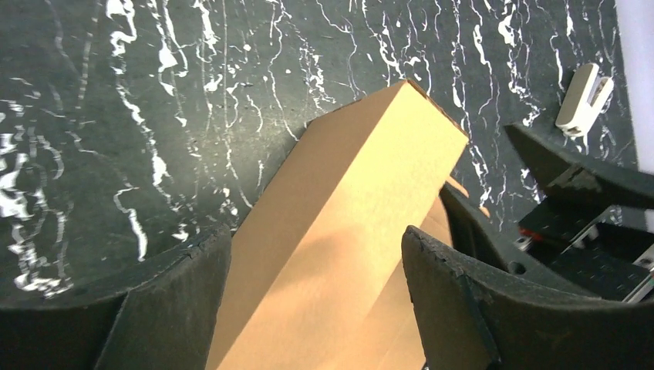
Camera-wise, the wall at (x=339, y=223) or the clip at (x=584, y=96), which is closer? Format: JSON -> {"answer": "wall"}
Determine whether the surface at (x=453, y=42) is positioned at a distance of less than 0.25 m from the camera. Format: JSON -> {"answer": false}
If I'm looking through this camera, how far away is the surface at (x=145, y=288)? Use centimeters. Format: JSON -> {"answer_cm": 7.7}
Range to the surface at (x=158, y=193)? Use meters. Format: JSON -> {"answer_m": 0.328}
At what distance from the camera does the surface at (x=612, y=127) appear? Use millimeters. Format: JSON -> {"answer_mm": 540}
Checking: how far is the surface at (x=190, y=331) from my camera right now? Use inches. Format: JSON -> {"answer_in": 4.0}
